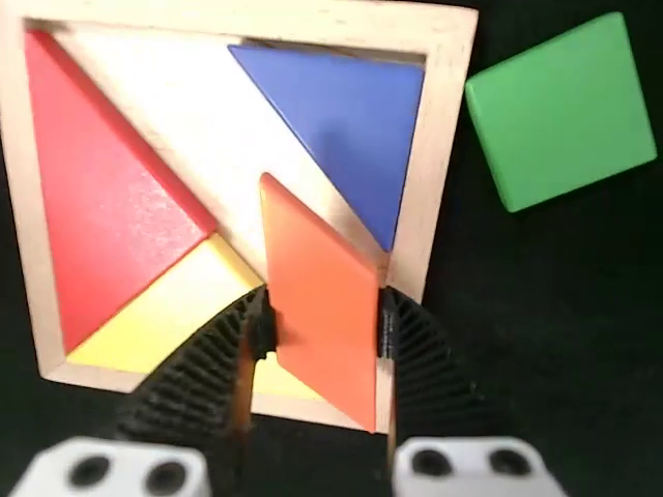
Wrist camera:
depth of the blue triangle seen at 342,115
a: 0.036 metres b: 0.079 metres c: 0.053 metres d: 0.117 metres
d
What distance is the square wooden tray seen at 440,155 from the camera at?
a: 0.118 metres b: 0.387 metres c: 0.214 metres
a
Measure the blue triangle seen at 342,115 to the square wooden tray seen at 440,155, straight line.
0.027 metres
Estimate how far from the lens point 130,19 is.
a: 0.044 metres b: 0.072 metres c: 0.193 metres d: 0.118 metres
d
